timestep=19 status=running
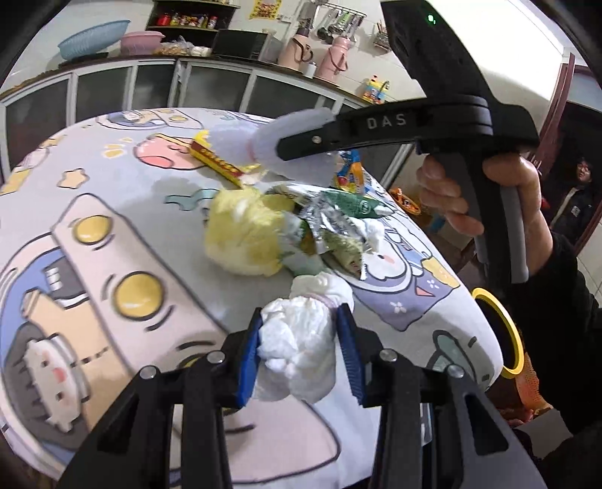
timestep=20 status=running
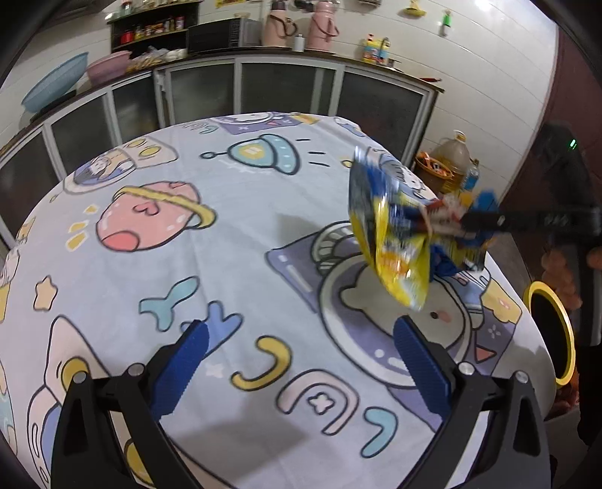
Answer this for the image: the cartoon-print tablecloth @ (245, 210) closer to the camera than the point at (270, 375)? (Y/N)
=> N
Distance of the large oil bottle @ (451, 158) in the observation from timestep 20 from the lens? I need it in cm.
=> Approximately 133.6 centimetres
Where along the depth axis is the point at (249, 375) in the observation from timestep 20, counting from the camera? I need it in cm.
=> Approximately 15.5 centimetres
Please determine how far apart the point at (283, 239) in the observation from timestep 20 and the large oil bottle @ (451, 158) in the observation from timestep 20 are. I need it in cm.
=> Approximately 172.8 centimetres
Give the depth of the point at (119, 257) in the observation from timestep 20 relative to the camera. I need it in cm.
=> Approximately 20.2 centimetres
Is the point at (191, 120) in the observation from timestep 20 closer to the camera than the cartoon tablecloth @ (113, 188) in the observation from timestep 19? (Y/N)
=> N
